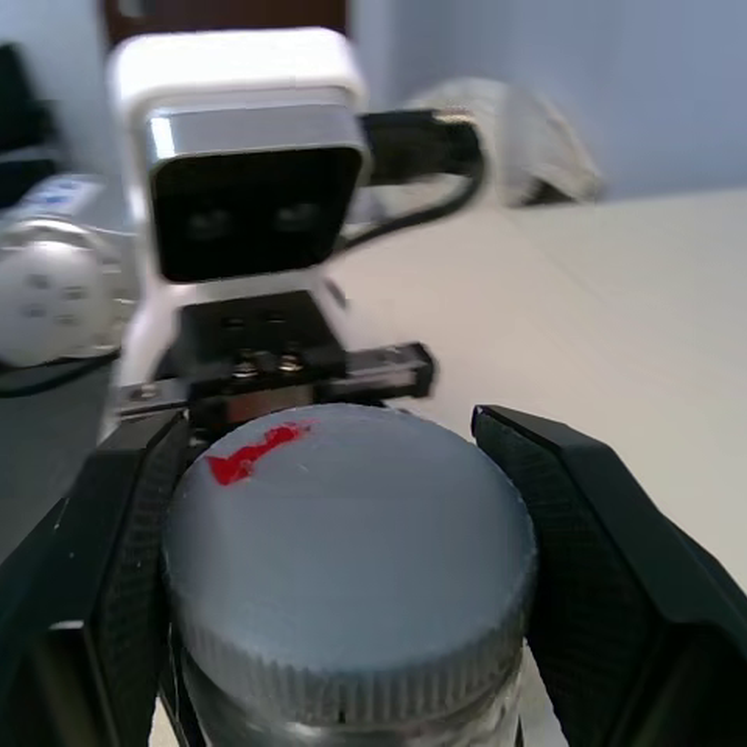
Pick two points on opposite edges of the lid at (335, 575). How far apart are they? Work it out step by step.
Real size: about 4.4 cm
Opposite edges: (165, 575), (536, 575)
Size in pixels = 536 - 165 = 371 px
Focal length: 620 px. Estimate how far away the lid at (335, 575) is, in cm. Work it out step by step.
Distance from the camera = focal length * real size / size in pixels = 620 * 4.4 / 371 = 7.4 cm
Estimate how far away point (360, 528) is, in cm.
7.5
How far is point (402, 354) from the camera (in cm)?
15.1
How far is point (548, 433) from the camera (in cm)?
8.4
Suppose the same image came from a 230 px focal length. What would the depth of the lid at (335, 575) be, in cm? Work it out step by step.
Distance from the camera = focal length * real size / size in pixels = 230 * 4.4 / 371 = 2.7 cm
